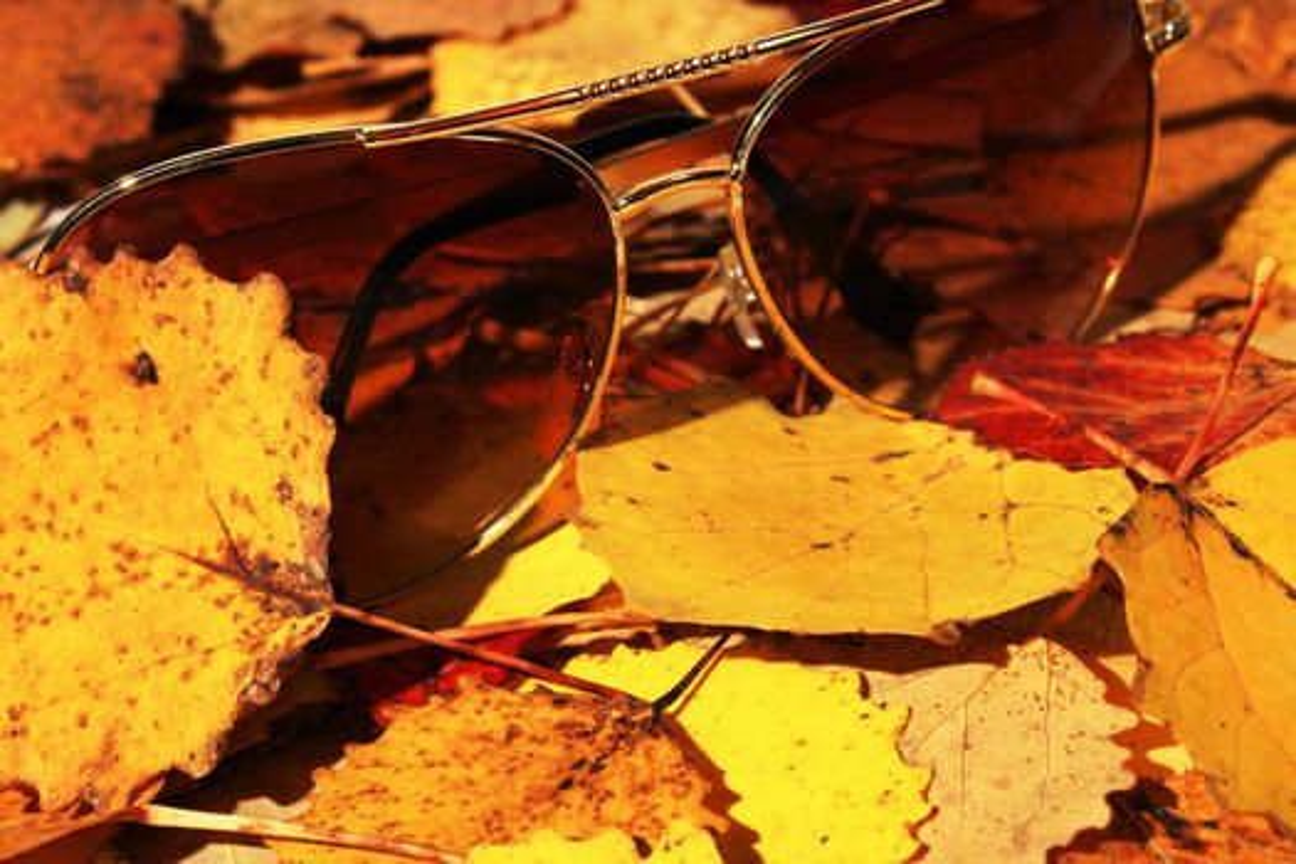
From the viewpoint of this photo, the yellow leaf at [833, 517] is 10.7 inches away.
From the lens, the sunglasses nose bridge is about 11.8 inches away.
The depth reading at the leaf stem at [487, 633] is 10.7 inches.
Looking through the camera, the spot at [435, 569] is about 11.2 inches away.
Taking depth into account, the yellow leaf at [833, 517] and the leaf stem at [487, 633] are 1.4 inches apart.
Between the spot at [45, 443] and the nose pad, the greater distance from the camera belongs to the nose pad.
